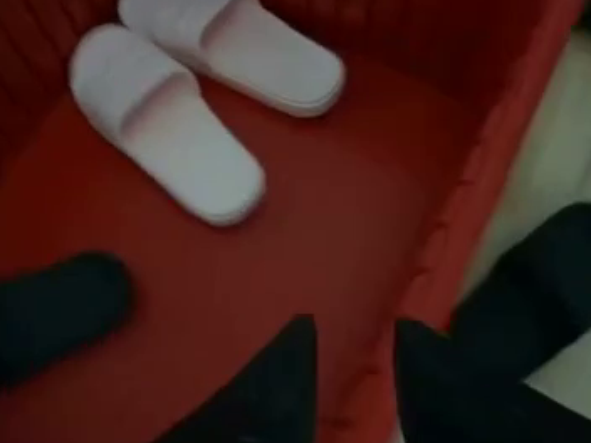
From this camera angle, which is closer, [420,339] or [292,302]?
[420,339]

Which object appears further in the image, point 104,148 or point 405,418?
point 104,148

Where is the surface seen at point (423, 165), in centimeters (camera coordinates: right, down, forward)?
(13.0, -5.6, 54.9)

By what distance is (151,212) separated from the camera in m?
0.543

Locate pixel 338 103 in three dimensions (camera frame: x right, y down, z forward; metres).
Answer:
(0.046, -0.124, 0.581)

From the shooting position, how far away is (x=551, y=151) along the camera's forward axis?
0.561 meters

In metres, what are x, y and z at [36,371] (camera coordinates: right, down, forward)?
(-0.227, 0.132, 0.472)

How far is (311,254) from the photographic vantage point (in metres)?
0.519

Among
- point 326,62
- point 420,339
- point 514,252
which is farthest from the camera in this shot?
point 326,62

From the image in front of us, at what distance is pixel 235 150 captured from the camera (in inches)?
20.84

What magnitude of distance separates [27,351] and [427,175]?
0.402 metres

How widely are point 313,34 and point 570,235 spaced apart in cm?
33.6

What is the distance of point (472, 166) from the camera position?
336 mm

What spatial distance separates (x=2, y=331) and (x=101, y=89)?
9.35 inches

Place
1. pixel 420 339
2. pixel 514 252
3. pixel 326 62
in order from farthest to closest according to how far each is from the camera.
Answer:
1. pixel 326 62
2. pixel 514 252
3. pixel 420 339

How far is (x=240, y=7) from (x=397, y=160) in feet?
0.746

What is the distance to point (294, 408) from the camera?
67mm

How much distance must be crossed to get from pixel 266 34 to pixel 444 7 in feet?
0.613

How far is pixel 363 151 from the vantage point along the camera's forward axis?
21.98 inches

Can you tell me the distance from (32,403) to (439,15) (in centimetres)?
50.1

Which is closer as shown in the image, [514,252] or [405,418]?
[405,418]

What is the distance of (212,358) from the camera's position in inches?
19.12

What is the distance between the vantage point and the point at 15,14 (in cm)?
48.3
